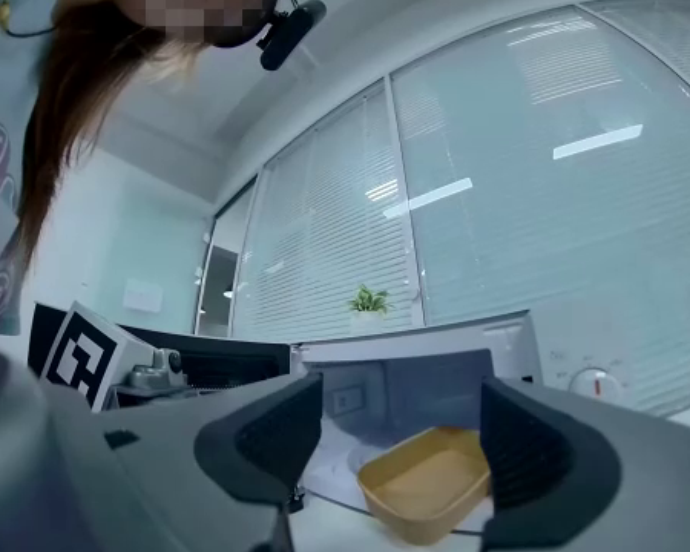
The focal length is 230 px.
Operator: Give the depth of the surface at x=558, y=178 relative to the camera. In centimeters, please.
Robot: 38.3
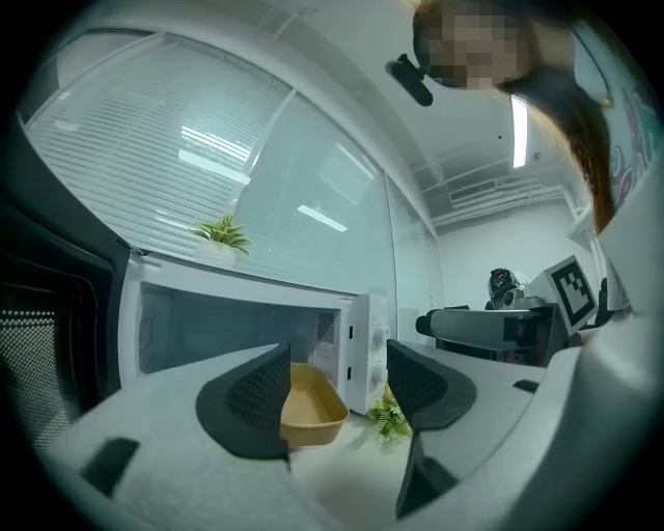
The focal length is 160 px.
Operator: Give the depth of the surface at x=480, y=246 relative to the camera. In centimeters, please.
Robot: 234.4
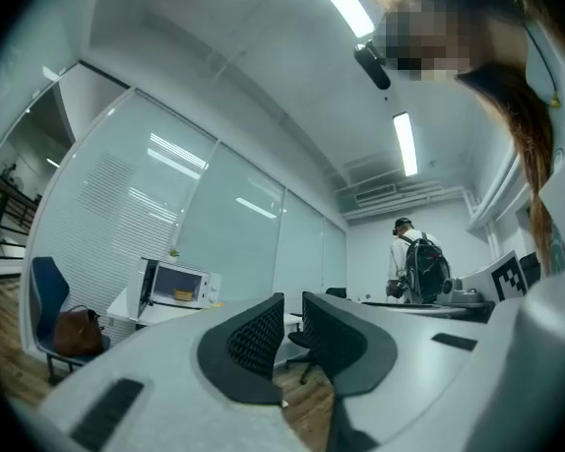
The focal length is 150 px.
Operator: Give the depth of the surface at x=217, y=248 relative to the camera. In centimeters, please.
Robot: 127.5
